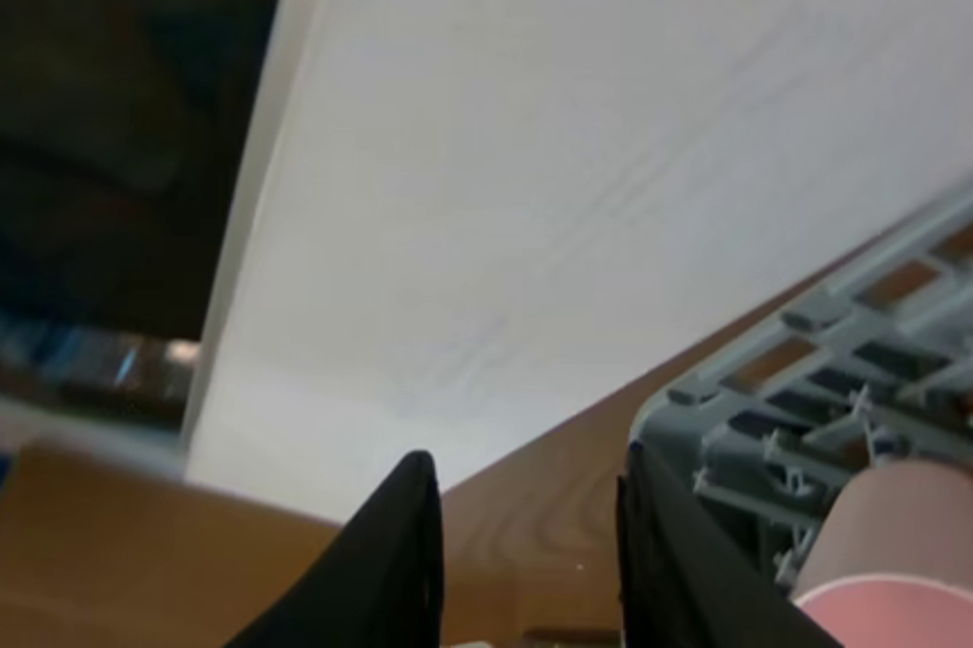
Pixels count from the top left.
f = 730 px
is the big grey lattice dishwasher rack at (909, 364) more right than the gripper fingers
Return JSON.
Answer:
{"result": true}
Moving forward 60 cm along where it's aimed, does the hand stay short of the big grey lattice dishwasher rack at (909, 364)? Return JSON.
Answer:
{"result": false}
